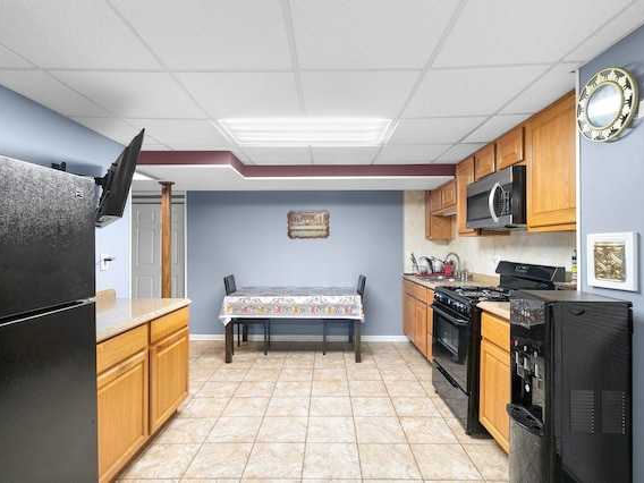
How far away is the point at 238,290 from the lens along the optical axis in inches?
185

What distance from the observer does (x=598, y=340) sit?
59.7 inches

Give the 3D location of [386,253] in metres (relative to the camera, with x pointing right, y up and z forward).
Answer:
(0.94, -0.18, 5.07)

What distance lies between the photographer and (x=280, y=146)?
325 centimetres

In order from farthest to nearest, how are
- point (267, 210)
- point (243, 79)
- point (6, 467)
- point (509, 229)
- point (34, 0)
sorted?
point (267, 210) > point (509, 229) > point (243, 79) > point (34, 0) > point (6, 467)

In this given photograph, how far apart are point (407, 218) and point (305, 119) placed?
2.84m

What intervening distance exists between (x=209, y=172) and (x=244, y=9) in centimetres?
253

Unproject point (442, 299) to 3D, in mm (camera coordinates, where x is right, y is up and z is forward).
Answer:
(1083, -525, 3104)

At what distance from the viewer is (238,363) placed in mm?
4089

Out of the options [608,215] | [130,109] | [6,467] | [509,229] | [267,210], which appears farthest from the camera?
[267,210]

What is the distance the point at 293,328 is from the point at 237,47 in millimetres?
4005

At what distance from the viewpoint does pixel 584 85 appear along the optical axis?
5.84 ft

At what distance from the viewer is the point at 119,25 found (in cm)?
146

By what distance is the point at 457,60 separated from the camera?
5.67 feet

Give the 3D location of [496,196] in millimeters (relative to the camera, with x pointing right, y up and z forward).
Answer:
(1381, 355, 2746)

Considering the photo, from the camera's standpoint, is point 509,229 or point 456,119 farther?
point 509,229

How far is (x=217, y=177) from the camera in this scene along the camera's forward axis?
13.0ft

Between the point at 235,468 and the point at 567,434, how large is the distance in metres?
1.80

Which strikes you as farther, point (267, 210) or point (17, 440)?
point (267, 210)

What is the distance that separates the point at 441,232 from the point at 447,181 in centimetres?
85

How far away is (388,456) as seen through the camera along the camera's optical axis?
88.3 inches

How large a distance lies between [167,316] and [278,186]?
2.52 metres

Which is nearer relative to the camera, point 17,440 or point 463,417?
point 17,440
